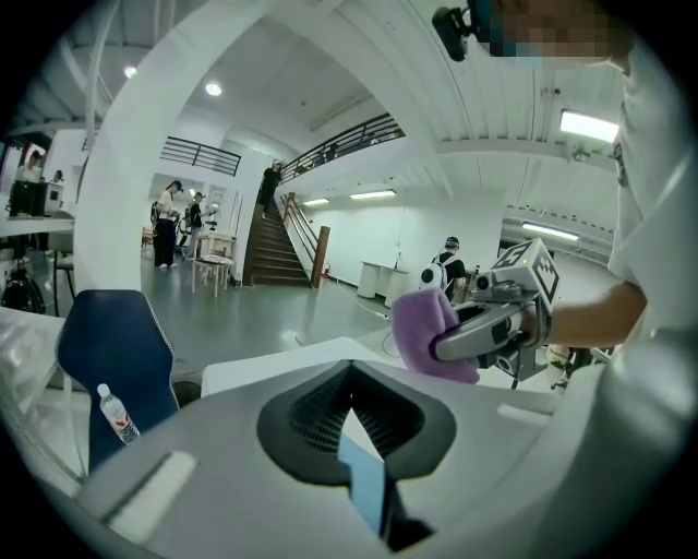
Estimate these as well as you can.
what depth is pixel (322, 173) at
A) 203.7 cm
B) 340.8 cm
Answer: B) 340.8 cm
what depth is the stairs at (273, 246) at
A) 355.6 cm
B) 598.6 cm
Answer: A) 355.6 cm
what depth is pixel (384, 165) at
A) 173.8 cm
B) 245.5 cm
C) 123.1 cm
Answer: B) 245.5 cm
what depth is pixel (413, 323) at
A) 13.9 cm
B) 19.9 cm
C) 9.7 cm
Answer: A) 13.9 cm
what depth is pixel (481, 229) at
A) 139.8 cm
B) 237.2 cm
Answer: B) 237.2 cm
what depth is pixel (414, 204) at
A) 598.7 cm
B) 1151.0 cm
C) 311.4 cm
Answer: C) 311.4 cm
